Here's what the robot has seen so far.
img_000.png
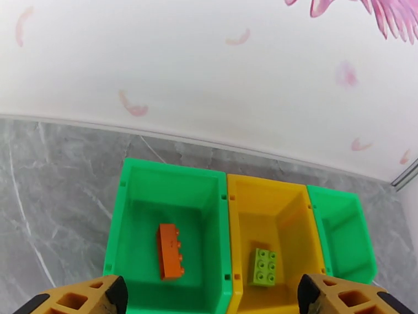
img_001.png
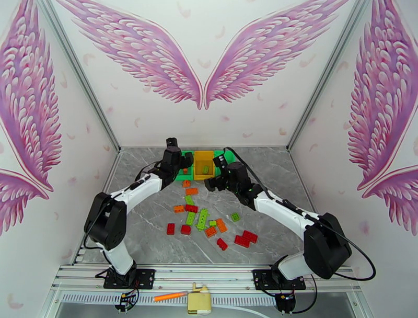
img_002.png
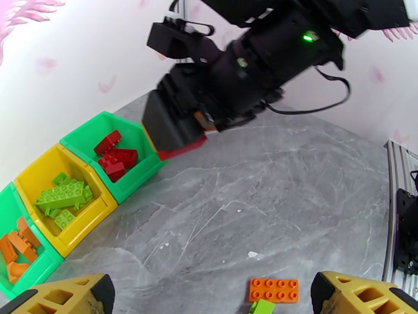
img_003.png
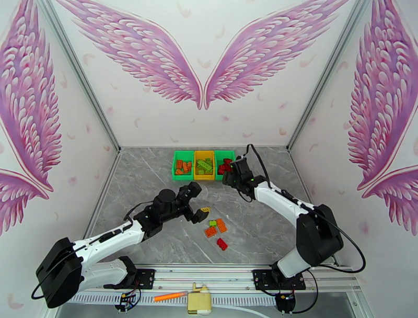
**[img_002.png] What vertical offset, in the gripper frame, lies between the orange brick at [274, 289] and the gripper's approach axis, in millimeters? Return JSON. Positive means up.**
{"up_mm": -160}

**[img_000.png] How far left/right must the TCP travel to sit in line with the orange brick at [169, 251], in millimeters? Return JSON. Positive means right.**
{"right_mm": -51}

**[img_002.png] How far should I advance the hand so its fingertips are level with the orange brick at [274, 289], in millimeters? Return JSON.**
{"value_mm": 101}

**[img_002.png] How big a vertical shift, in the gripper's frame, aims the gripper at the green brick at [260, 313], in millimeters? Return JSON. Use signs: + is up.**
{"up_mm": -150}

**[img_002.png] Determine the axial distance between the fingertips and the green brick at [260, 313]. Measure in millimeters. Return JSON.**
{"value_mm": 62}

